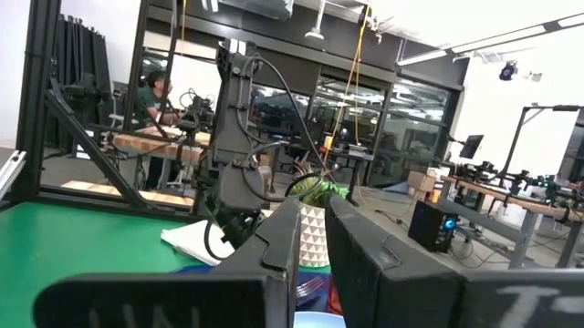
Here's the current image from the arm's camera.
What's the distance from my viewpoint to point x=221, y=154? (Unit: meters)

0.452

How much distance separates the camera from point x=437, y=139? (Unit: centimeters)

518.1

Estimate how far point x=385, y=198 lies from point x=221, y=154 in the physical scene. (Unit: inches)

182.7

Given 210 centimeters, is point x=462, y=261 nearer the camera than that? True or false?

False.

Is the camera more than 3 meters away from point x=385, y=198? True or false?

True.

